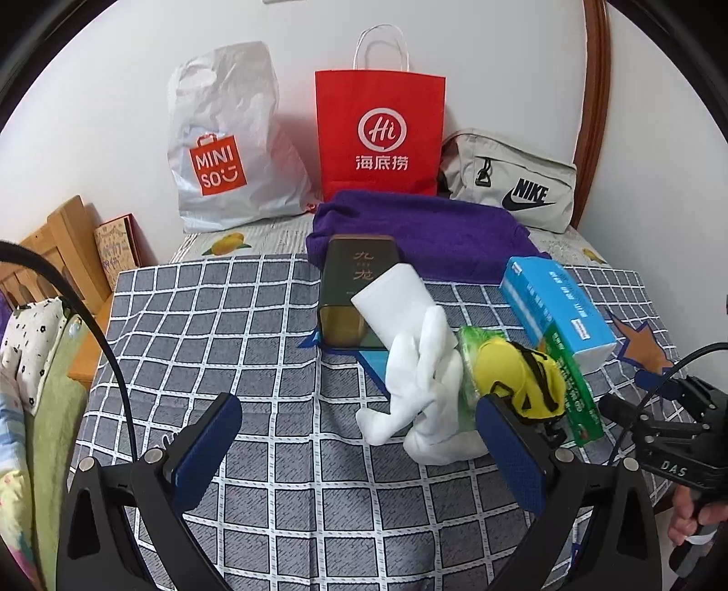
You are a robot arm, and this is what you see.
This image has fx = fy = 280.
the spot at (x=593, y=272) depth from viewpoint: 376 millimeters
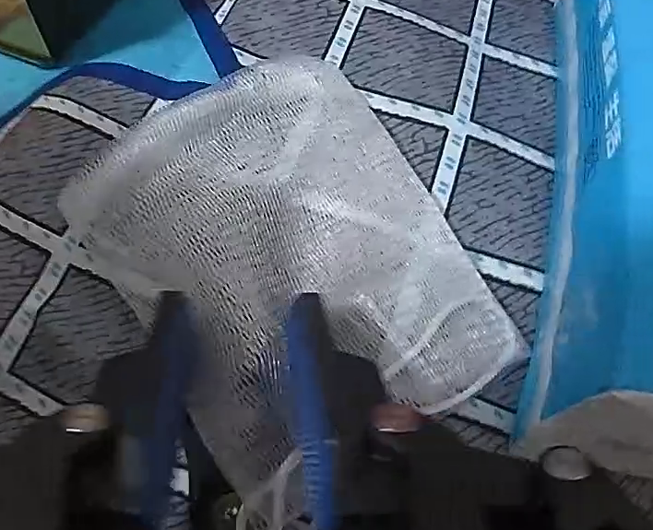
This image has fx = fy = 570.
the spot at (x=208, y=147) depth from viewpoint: 152 millimeters
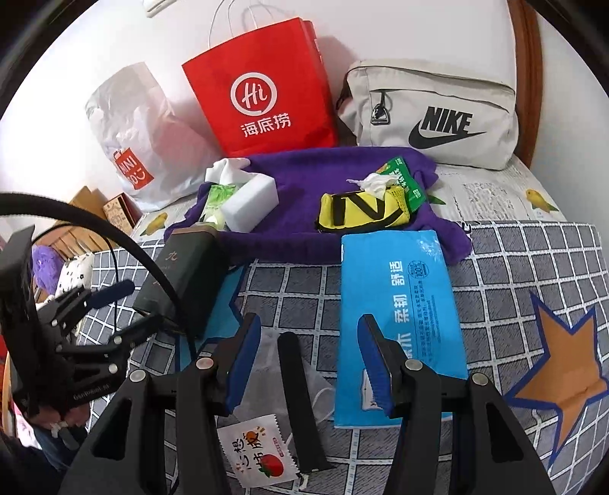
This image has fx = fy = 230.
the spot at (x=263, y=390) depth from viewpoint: 185 millimeters
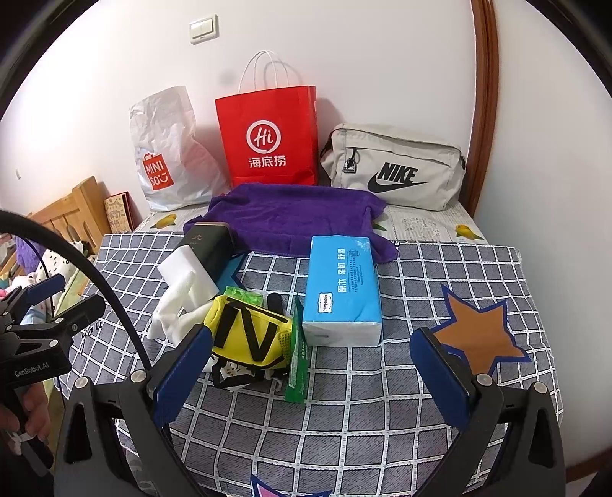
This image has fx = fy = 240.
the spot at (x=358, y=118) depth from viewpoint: 561 millimeters
